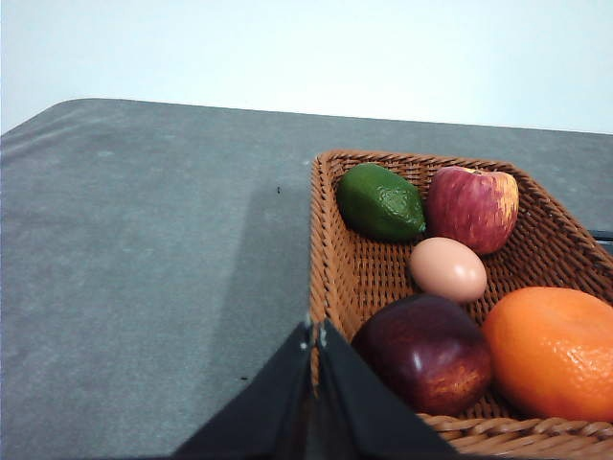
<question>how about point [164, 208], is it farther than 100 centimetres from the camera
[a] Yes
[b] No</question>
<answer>[b] No</answer>
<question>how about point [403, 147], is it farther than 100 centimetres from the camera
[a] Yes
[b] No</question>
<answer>[b] No</answer>
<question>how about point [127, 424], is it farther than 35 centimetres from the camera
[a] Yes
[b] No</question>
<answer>[b] No</answer>
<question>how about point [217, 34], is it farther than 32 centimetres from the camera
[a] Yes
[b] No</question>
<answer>[a] Yes</answer>
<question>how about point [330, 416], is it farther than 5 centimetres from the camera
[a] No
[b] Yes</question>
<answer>[b] Yes</answer>
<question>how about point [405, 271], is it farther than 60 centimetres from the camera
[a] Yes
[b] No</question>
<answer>[b] No</answer>
